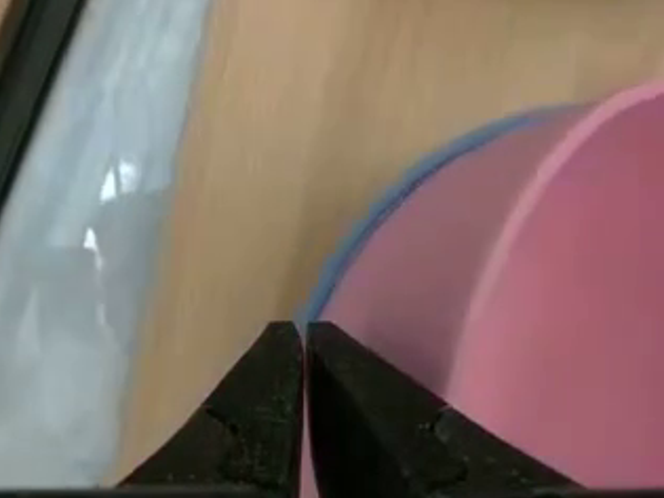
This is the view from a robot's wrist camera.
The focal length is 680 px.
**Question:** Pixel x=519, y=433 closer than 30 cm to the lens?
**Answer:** Yes.

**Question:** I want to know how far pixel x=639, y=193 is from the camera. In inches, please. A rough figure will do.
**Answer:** That's 7 in.

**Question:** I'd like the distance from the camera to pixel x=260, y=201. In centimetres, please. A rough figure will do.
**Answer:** Maybe 22 cm.

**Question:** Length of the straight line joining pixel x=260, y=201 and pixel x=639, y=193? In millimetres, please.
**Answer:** They're about 108 mm apart.

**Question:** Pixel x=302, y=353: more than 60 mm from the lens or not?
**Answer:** Yes.

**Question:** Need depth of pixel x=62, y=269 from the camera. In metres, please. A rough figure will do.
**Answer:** Looks like 0.25 m.

